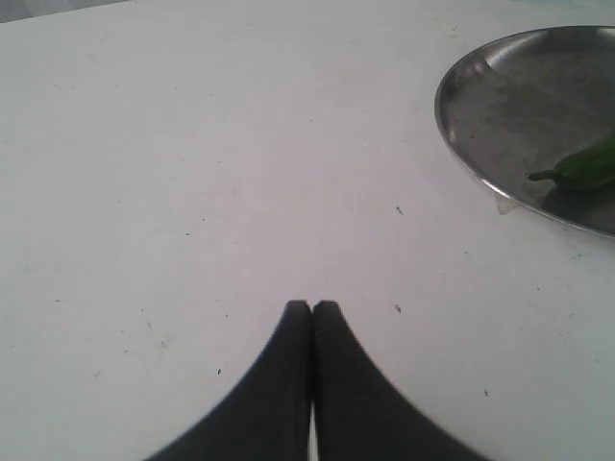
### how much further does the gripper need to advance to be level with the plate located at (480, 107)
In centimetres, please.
27.2 cm ahead.

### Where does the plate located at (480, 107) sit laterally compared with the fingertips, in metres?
For the plate located at (480, 107): 0.133 m right.

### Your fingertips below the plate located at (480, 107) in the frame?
Yes.

